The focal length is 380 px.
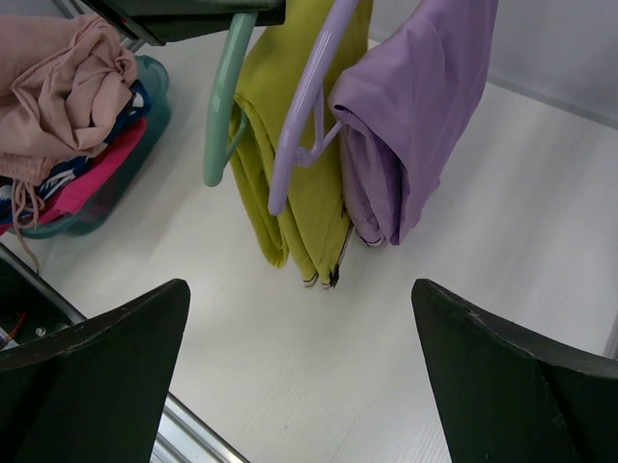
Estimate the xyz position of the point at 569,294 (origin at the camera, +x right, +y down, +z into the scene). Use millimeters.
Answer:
(350, 81, 503)

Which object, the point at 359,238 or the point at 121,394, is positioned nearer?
the point at 121,394

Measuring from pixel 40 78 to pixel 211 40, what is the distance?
377 millimetres

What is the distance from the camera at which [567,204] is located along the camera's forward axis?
554 mm

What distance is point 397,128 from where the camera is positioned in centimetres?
27.2

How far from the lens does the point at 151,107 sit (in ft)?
1.902

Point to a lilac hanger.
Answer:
(301, 126)

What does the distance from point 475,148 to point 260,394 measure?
49.8cm

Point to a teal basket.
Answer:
[155,109]

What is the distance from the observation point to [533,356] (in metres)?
0.077

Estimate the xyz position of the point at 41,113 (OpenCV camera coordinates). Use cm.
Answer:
(-35.7, -16.2, 49.8)

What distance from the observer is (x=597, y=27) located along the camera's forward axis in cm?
52.6

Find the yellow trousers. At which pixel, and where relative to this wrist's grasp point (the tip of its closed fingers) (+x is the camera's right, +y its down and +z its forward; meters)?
[317,207], offset (0.011, -0.045, 0.202)

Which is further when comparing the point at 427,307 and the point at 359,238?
the point at 359,238

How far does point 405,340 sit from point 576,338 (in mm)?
218

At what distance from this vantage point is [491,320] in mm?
101

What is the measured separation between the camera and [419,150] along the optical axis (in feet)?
1.103

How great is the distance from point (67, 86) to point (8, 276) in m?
0.318

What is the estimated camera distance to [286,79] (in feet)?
0.781

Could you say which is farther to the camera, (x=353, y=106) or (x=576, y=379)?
(x=353, y=106)
